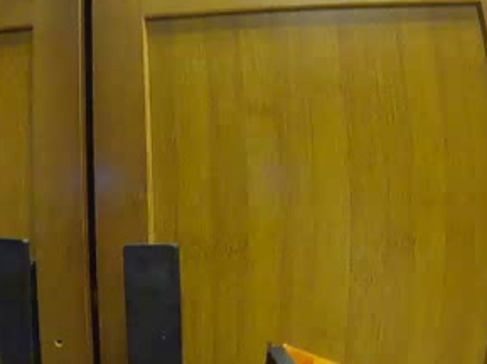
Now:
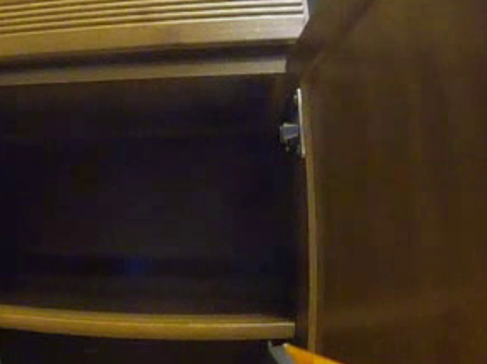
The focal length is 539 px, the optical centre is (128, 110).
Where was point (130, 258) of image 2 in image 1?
hidden
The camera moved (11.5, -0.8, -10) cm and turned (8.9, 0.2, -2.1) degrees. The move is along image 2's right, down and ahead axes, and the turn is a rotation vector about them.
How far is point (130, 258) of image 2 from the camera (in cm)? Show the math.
Match in image 1: hidden, so can't triangulate
Depth by eye: about 73.6 cm
